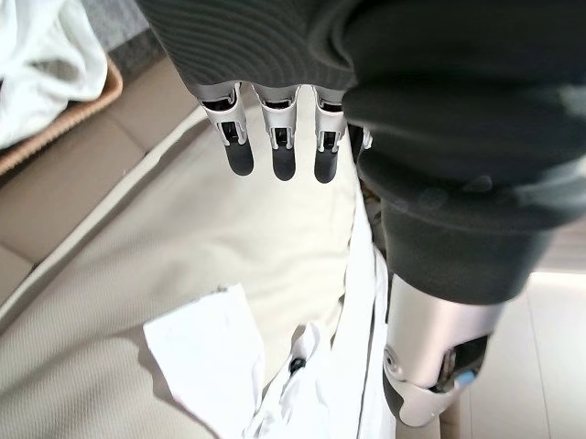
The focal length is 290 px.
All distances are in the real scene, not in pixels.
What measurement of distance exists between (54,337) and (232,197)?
25.1 cm

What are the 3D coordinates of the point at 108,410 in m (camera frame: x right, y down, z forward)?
(-0.174, 0.160, 0.256)

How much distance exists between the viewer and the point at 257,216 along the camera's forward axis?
16.56 inches

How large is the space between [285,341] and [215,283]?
16.2cm

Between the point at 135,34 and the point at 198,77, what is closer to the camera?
the point at 198,77

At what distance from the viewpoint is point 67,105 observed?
1.257 ft

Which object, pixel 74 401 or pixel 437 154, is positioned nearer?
pixel 437 154

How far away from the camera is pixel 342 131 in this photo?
0.146 m

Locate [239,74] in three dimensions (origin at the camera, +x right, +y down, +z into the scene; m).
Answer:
(-0.017, -0.045, 0.081)

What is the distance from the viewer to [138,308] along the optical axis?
304 mm

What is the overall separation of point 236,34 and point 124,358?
1.027 ft

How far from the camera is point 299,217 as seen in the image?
0.504 meters

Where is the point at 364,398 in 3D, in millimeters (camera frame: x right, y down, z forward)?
(213, 546, 943)

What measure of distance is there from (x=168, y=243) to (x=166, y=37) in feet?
1.022

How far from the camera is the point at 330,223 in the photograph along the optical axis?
632 millimetres

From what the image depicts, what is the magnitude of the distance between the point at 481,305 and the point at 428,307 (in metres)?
0.011

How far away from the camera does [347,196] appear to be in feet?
2.495

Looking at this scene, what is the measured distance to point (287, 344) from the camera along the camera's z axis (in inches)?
17.59

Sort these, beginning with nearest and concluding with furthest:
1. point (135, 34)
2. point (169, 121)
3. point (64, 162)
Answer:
point (64, 162) < point (169, 121) < point (135, 34)

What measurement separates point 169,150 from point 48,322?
0.305 m

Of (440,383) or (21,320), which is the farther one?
(21,320)

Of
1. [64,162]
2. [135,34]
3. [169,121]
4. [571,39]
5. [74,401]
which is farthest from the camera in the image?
[135,34]

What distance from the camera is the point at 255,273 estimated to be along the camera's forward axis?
39.1cm
